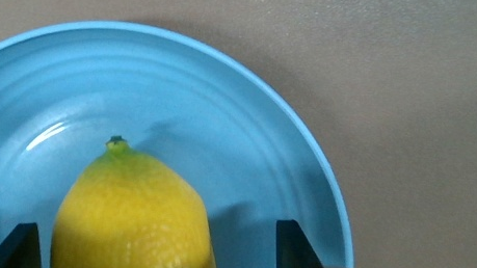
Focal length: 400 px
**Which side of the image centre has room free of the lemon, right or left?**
right

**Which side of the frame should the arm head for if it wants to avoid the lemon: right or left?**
right

